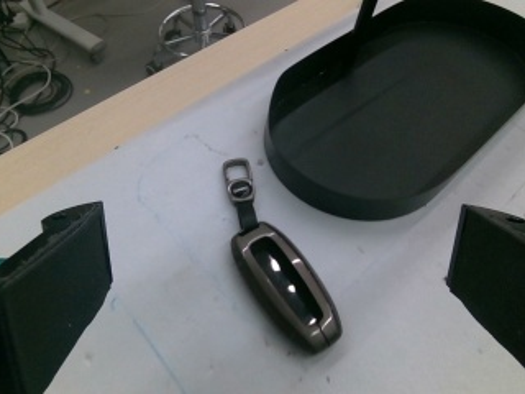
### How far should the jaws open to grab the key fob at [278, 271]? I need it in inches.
About 1.4 in

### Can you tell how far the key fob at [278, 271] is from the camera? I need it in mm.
About 220 mm

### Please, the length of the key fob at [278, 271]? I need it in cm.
About 8.4 cm

